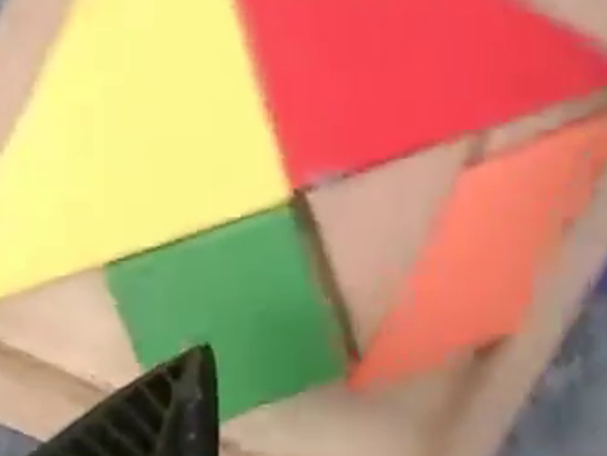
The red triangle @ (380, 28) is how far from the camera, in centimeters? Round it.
15 cm.
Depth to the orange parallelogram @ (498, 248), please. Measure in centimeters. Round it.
16 cm.
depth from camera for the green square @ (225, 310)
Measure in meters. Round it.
0.15 m.
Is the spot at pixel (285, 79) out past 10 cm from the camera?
Yep.
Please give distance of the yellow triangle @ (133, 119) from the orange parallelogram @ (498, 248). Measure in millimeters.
71 mm.
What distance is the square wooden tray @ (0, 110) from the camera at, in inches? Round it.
5 in.
